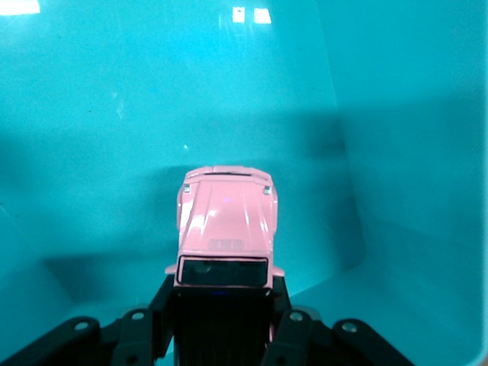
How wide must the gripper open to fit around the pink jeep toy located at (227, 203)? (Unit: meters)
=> 0.049
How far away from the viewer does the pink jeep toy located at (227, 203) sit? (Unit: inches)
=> 5.8
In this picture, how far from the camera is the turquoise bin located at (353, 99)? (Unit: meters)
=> 0.186
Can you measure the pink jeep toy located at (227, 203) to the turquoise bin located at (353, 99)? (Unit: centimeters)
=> 10.7
